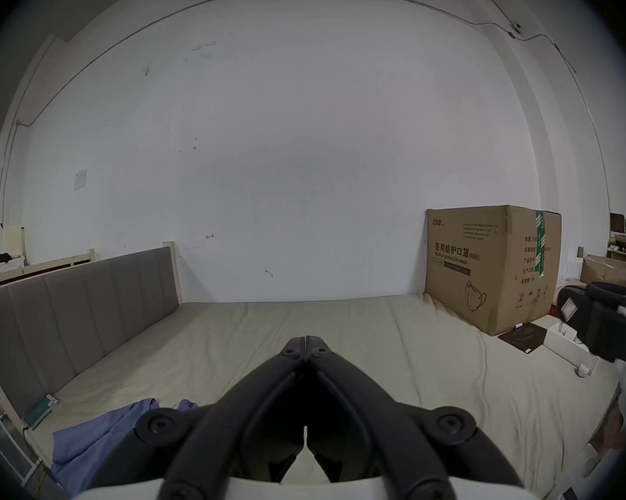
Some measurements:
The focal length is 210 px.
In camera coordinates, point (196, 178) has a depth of 106.8 cm.
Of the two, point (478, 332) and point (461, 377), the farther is point (478, 332).
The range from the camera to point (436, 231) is 104.8 cm.
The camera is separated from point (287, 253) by 113.9 cm.
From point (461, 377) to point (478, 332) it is 31.4 cm.
